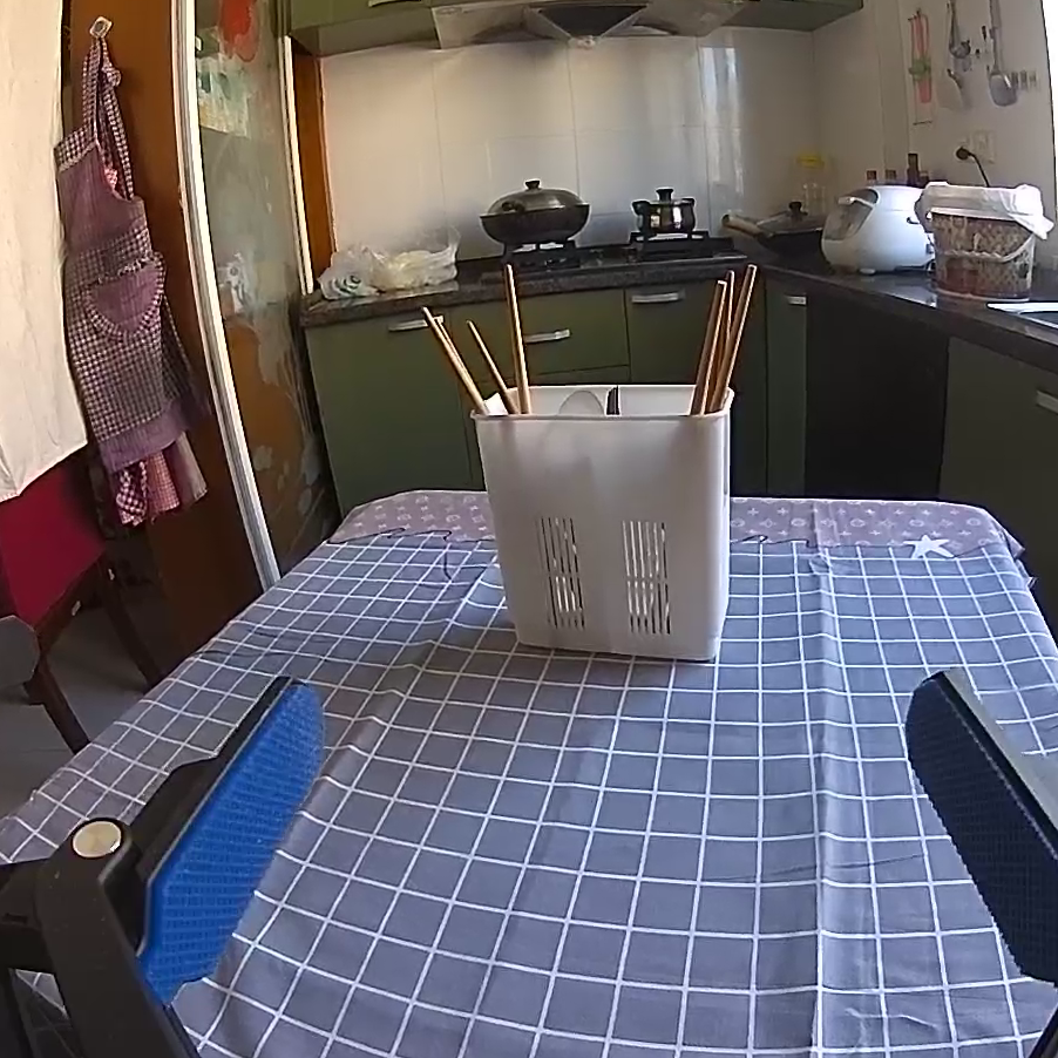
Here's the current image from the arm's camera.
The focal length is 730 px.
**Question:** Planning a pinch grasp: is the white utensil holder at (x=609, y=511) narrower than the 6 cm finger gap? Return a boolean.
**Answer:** False

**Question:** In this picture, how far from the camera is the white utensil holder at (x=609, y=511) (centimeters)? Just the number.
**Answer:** 40

